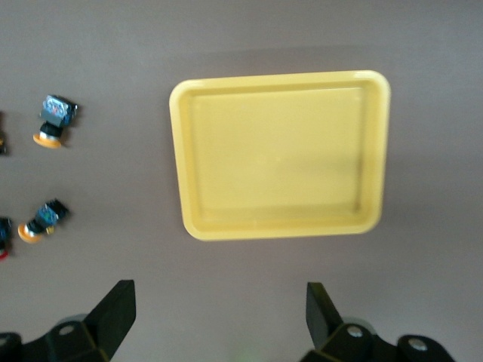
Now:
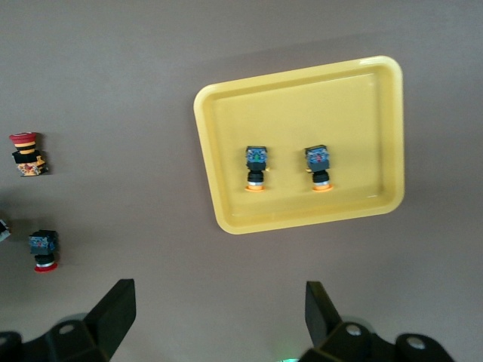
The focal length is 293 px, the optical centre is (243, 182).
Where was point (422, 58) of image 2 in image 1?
[412, 78]
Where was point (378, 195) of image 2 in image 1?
[354, 214]
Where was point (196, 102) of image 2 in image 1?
[172, 96]
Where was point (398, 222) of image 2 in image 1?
[372, 242]
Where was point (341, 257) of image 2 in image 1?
[310, 273]
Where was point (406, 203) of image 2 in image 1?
[382, 224]
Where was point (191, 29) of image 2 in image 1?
[175, 18]
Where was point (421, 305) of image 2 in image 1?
[386, 329]
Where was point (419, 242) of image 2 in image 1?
[391, 265]
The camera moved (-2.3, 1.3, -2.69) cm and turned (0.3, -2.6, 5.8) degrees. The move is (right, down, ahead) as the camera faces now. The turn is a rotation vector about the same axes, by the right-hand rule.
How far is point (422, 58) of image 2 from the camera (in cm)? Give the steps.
In image 1: (412, 78)
Lens distortion: small
Corrected for the turn = (412, 78) rotated by (-0.3, 2.6, -5.8) degrees = (418, 59)
Parallax in x = 418 − 422 = -4 px, too small to triangulate
Depth ≈ 47.1 cm
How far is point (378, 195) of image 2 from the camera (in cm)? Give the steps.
In image 1: (354, 214)
Lens distortion: small
Corrected for the turn = (354, 214) rotated by (-0.3, 2.6, -5.8) degrees = (372, 204)
Parallax in y = 204 − 195 = 9 px, too small to triangulate
Depth ≈ 53.6 cm
